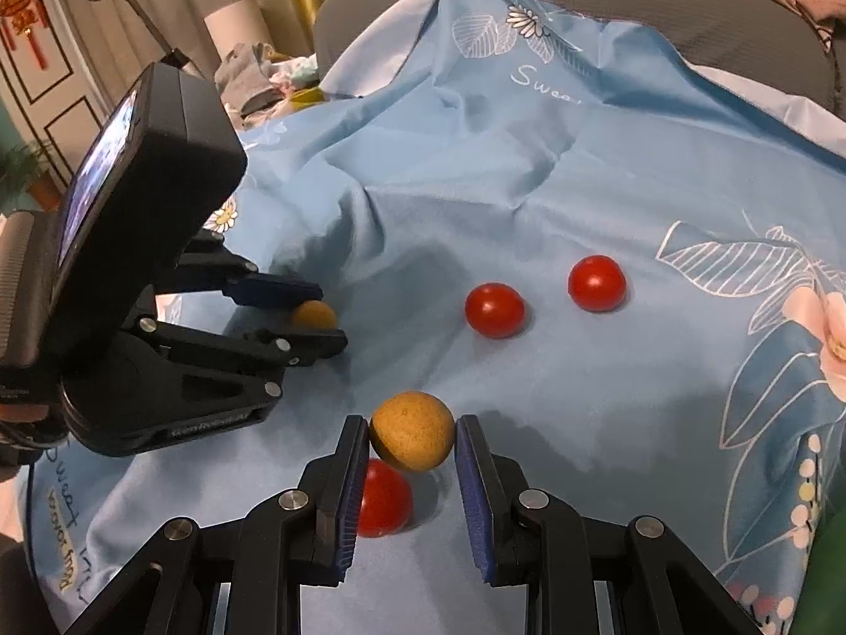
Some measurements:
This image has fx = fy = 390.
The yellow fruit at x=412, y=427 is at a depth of 11 cm.
